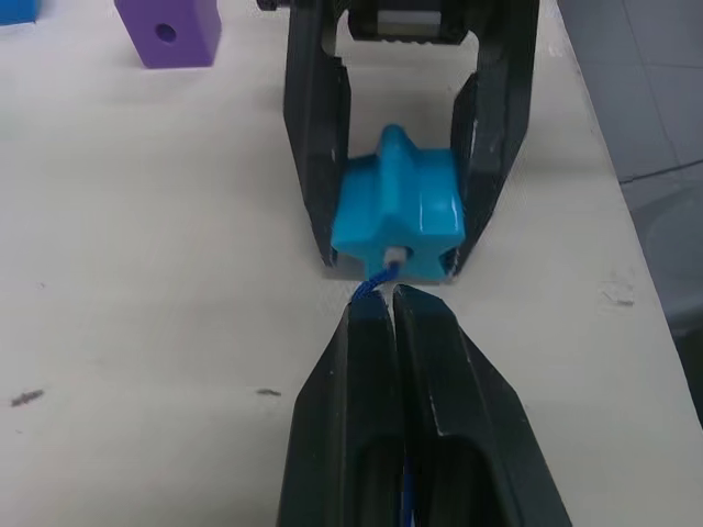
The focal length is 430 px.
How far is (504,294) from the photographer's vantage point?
118 millimetres

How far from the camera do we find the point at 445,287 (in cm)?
12.0

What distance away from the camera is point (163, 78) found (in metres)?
0.177

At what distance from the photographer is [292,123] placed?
0.111 meters

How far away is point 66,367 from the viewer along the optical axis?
11.2 centimetres

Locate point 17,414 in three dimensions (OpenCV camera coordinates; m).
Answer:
(-0.083, 0.038, 0.107)

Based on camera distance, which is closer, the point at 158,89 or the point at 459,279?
the point at 459,279

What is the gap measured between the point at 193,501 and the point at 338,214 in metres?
0.074

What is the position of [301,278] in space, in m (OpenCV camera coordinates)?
(-0.014, 0.005, 0.123)

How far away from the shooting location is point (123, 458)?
0.328ft

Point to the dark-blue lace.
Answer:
(375,282)

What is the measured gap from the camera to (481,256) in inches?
4.90

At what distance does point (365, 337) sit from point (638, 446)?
7.4cm

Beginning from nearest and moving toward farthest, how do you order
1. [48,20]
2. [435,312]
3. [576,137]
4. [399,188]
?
[435,312]
[399,188]
[576,137]
[48,20]

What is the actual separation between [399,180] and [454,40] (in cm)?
5.0

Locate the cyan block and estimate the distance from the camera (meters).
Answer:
(398,214), 0.099 meters

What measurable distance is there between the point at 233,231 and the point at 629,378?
0.115 metres

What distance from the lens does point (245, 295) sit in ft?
0.396
